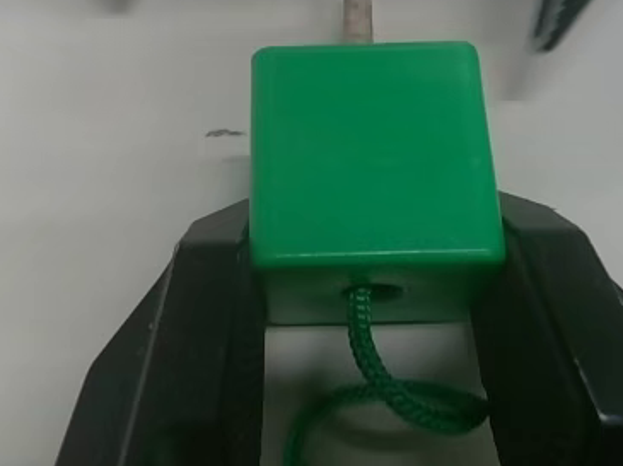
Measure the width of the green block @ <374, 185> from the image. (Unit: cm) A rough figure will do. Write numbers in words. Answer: three centimetres
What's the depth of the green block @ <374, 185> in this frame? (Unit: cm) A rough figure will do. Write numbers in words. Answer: eight centimetres
